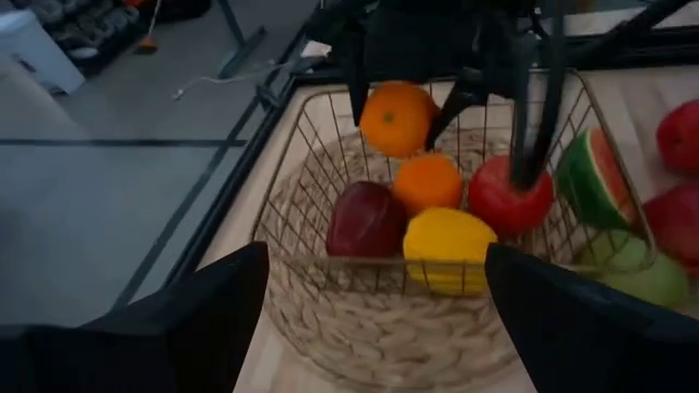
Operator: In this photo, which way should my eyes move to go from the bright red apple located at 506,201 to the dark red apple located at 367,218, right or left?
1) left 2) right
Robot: 1) left
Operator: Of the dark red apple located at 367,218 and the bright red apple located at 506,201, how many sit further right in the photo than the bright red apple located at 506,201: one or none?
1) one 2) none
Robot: 2) none
